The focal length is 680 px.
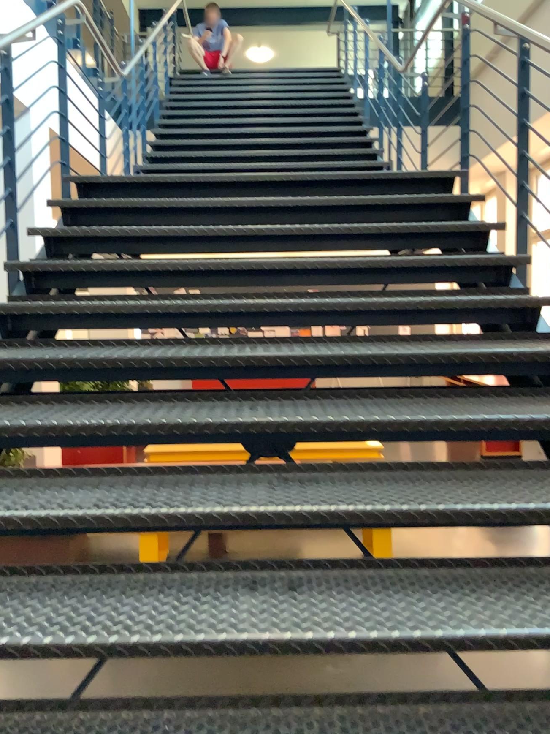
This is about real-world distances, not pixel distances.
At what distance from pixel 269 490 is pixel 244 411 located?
30 cm

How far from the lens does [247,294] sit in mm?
2618

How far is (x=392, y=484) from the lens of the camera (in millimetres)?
1778

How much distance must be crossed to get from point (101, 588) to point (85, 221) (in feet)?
6.85

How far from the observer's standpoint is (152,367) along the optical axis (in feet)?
7.18

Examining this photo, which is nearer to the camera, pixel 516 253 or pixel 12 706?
pixel 12 706

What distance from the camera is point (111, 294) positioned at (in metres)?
2.55

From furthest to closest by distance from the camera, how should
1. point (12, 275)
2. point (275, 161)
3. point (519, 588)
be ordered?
point (275, 161)
point (12, 275)
point (519, 588)

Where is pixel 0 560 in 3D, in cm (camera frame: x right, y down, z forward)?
(-89, 63, 220)

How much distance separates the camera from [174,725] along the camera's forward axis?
4.46 feet

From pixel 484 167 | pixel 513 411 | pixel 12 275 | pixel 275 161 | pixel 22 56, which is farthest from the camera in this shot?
pixel 275 161

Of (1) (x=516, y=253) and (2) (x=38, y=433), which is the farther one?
(1) (x=516, y=253)

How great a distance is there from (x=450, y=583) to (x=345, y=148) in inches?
122

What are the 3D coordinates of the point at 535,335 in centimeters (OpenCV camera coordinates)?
(95, -11, 247)

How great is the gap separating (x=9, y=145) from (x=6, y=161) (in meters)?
0.08

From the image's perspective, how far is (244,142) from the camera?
412 cm

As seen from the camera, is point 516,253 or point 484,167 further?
point 484,167

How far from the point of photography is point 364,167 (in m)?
3.85

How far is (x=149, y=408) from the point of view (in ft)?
6.63

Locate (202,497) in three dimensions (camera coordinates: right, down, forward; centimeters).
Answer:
(-19, 34, 174)

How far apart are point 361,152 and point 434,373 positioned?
7.28ft

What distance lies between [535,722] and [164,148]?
11.5 feet

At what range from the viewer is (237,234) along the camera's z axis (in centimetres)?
321
